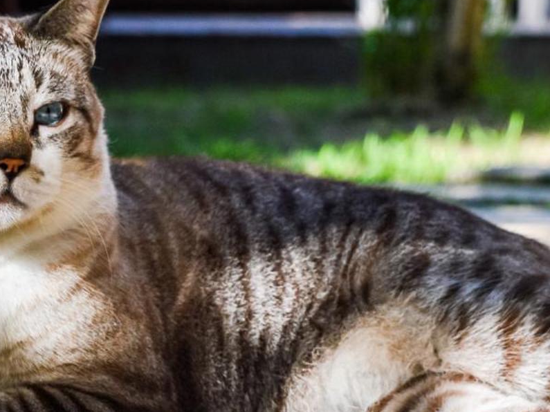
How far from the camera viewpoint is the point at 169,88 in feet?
32.8

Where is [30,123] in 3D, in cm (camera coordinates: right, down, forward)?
(-45, -15, 274)

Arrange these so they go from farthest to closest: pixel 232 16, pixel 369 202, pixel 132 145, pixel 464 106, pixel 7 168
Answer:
1. pixel 232 16
2. pixel 464 106
3. pixel 132 145
4. pixel 369 202
5. pixel 7 168

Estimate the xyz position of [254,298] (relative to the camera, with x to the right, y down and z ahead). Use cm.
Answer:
(-4, 19, 305)

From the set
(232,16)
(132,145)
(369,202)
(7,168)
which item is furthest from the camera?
(232,16)

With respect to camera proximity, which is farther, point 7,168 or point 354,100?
point 354,100

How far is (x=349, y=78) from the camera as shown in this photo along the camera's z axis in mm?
10140

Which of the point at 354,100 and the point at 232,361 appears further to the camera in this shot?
the point at 354,100

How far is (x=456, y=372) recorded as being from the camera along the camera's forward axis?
2.87m

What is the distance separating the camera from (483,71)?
8.02 m

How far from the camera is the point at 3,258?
8.95 ft

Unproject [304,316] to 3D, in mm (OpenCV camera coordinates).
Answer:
(60, 224, 3048)

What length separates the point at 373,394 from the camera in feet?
9.67

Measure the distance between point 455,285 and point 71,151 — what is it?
0.79 metres

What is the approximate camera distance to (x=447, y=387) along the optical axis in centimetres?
282

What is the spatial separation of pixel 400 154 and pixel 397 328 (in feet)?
10.7

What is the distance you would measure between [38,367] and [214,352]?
1.34 feet

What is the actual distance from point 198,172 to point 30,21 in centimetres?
59

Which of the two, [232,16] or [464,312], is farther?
[232,16]

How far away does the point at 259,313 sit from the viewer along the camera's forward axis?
304 cm

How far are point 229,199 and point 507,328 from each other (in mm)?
736

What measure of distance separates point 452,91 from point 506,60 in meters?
2.01

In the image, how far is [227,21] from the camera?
12.5 metres
